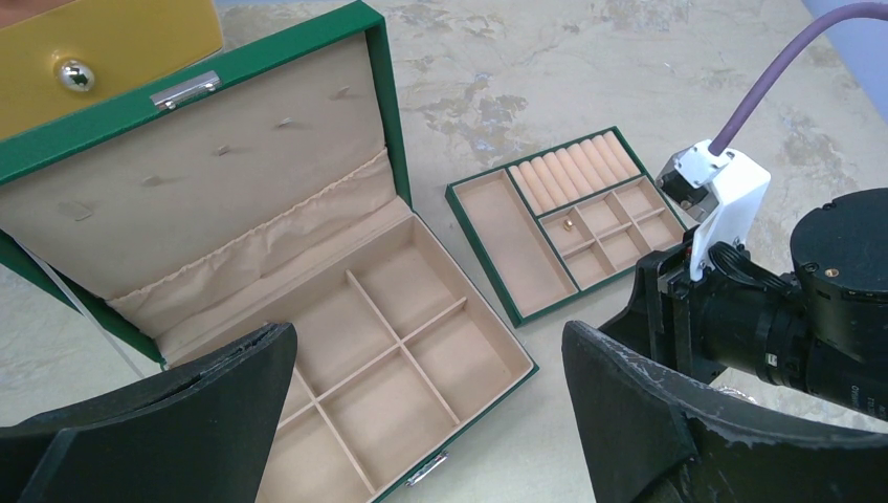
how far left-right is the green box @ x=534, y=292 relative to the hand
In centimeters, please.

9.0 right

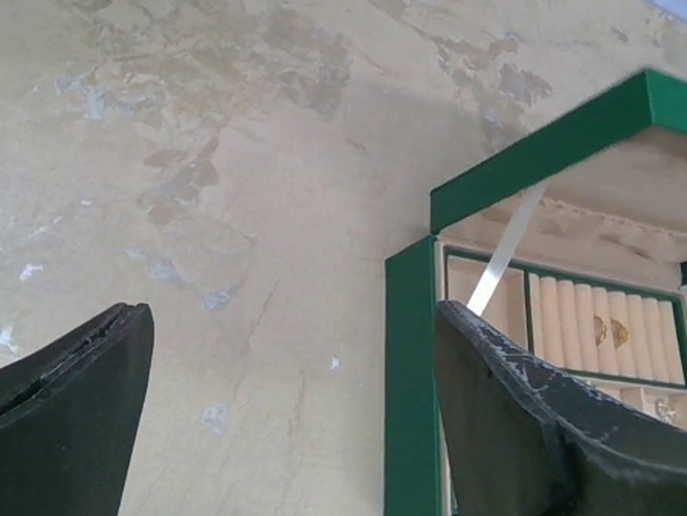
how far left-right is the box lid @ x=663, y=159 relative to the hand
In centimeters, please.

17.2 right

